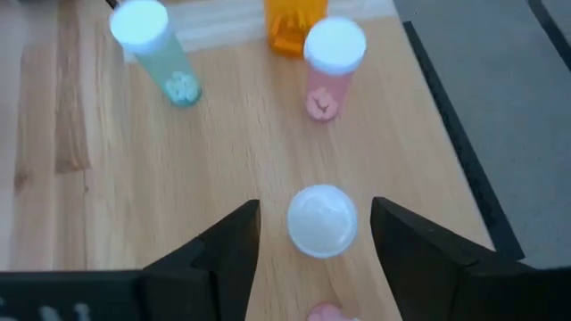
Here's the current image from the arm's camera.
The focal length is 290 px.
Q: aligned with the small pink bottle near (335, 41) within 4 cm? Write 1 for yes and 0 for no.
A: 0
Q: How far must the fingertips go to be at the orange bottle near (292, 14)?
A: Around 4.7 in to the orange bottle near (292, 14).
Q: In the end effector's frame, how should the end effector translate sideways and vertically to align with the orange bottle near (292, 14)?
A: Go 0.3 in left and 3.0 in up.
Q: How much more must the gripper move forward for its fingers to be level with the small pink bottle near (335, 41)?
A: 1.6 in ahead.
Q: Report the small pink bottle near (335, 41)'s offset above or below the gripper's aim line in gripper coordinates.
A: Move the gripper 2.4 in up.
